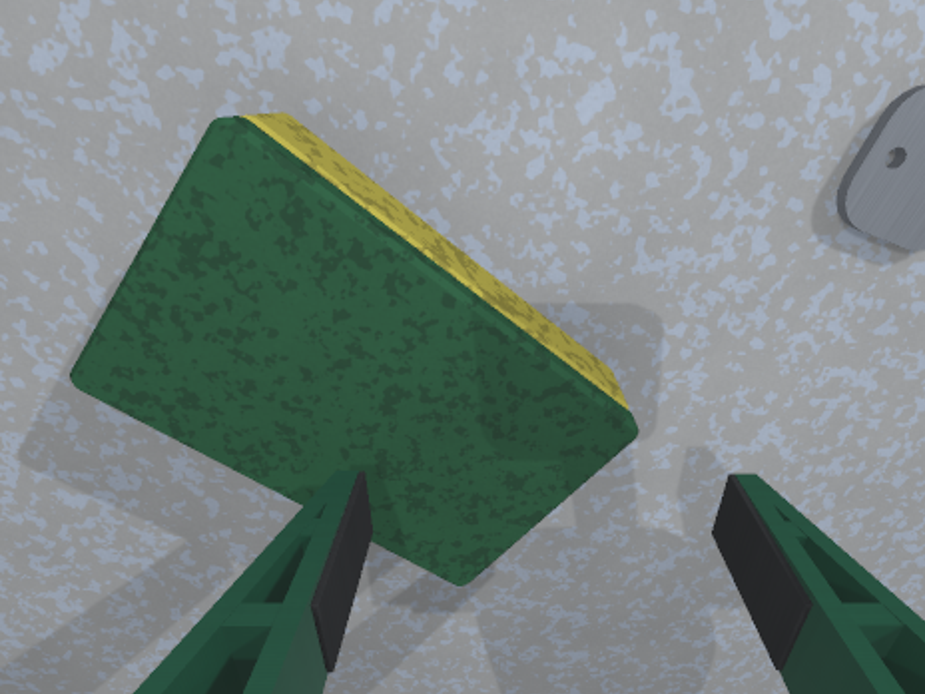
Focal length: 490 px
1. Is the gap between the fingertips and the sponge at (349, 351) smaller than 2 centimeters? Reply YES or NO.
NO
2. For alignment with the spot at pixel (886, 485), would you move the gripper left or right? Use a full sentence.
To reach the spot at pixel (886, 485), the hand has to go right.
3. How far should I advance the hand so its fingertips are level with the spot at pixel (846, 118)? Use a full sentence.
The remaining forward travel before the fingers are even with the spot at pixel (846, 118) is 3.3 centimeters.
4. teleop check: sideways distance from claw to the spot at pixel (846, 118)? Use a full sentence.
The left/right displacement of the spot at pixel (846, 118) relative to the tool tip is 5.8 centimeters to the right.
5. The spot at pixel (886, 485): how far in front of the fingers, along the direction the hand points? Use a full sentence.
For the fingertips to be even with the spot at pixel (886, 485), the arm must advance 3.2 centimeters.
